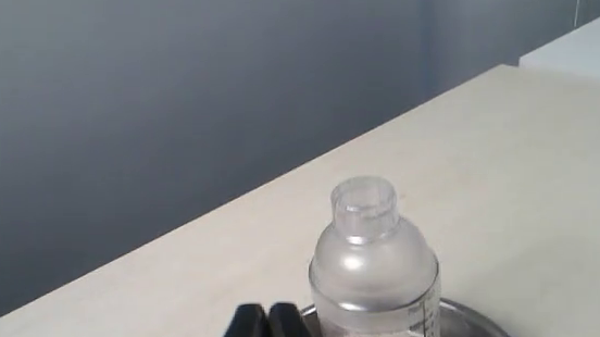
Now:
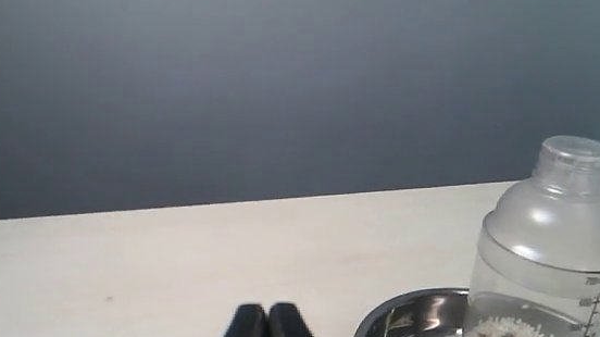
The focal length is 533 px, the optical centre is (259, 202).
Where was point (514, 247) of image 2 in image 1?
[341, 302]
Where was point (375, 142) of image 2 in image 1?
[212, 136]
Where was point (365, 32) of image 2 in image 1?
[160, 37]
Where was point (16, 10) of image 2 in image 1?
out of view
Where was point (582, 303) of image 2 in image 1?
[412, 329]
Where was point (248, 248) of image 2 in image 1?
[117, 324]
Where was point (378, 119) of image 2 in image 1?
[207, 113]
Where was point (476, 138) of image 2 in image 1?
[302, 98]
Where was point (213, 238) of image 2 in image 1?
[77, 327]
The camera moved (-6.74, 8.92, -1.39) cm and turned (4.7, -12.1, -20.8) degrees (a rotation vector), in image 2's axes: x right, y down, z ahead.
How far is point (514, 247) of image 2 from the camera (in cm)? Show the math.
Same point in image 1: (341, 302)
Lens distortion: small
With the camera's turn undone = (341, 302) rotated by (-4.7, 12.1, 20.8) degrees = (409, 399)
Parallax in y = 399 − 247 = 152 px
Pixels from centre = 399 − 202 = 197 px
Depth = (focal length × move down − pixels from centre × move ahead) ÷ parallax = (533 × 8.92 − 197 × (-1.39)) ÷ 152 = (4754.36 − (-273.83)) ÷ 152 = 5028.19 ÷ 152 = 33.1 cm
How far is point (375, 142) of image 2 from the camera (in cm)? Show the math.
Same point in image 1: (212, 136)
Lens distortion: small
With the camera's turn undone = (212, 136) rotated by (-4.7, 12.1, 20.8) degrees = (341, 187)
Parallax in y = 187 − 142 = 45 px
Pixels from centre = 187 − 202 = -15 px
Depth = (focal length × move down − pixels from centre × move ahead) ÷ parallax = (533 × 8.92 − (-15) × (-1.39)) ÷ 45 = (4754.36 − 20.85) ÷ 45 = 4733.51 ÷ 45 = 105.2 cm
